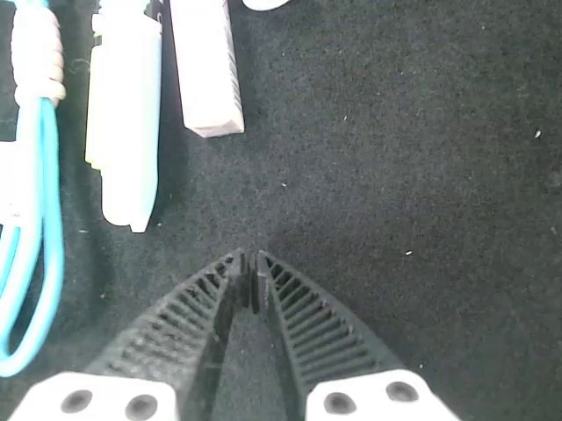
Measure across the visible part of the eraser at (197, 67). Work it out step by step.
Real span ≈ 2.0 cm
Opposite edges: (177, 70), (236, 62)
Span in the image = √((236 − 177)² + (70 − 62)²) = 60 px
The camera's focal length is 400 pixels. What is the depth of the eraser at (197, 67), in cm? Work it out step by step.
Depth = focal length × real span / span in the image = 400 × 2.0 / 60 = 13.3 cm
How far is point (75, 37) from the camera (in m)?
0.151
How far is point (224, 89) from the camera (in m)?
0.134
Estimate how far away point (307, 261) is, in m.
0.141
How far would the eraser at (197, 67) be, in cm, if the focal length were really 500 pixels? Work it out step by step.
Depth = focal length × real span / span in the image = 500 × 2.0 / 60 = 16.7 cm
